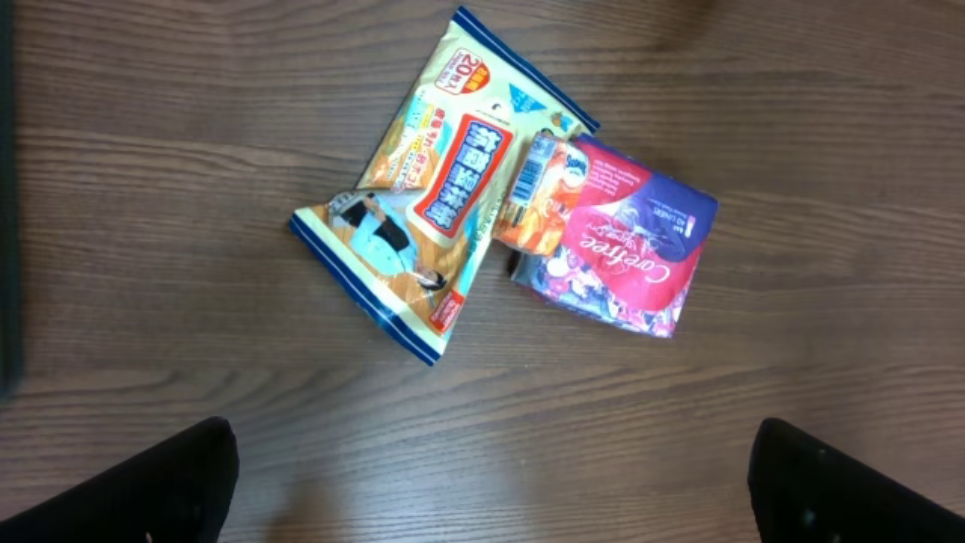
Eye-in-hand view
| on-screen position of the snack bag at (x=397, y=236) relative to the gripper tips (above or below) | above |
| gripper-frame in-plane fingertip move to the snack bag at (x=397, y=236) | 59 mm to the left, then 52 mm down |
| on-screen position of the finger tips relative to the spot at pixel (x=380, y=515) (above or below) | above |
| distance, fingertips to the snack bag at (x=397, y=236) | 252 mm |
